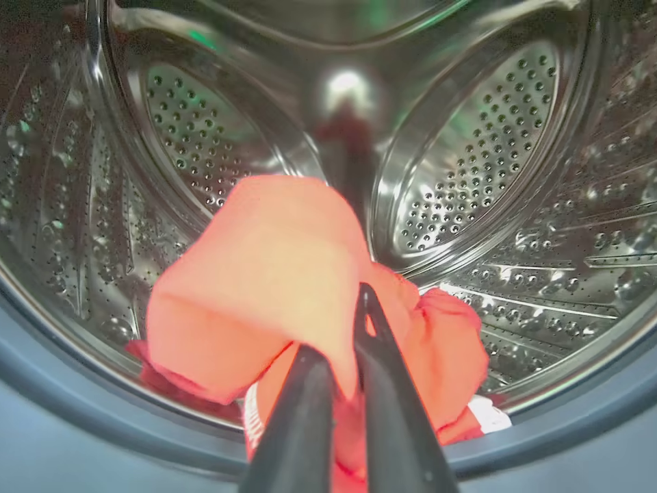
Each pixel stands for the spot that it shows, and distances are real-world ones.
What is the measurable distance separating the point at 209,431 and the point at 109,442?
1.91 inches

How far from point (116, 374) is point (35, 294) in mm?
60

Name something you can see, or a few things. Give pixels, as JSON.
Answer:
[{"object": "shiny drum", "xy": [491, 157]}]

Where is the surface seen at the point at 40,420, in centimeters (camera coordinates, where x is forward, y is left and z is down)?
(15.3, 13.4, 8.1)

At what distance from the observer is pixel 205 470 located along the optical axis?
7.09 inches

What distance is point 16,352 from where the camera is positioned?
6.25 inches

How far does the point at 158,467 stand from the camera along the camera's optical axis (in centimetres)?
17.2

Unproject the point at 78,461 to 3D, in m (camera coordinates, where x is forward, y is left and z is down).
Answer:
(0.154, 0.119, 0.102)

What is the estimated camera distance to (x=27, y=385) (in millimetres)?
156

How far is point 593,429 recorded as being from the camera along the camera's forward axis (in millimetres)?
132

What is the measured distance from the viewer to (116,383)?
186 millimetres

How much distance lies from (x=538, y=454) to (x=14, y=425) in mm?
241

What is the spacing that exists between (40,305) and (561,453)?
0.268 metres

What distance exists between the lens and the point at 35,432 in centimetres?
14.8

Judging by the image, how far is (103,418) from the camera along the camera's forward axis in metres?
0.173
